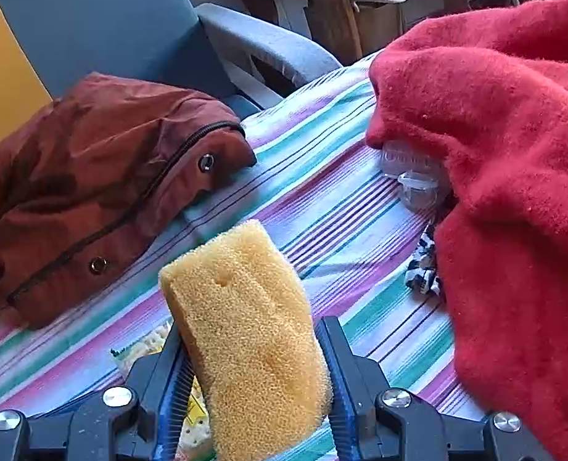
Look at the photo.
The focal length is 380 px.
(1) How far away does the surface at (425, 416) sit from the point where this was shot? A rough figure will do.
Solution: 7 cm.
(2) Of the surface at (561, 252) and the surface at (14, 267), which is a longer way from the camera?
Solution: The surface at (14, 267).
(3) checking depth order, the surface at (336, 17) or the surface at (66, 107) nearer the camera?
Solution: The surface at (66, 107).
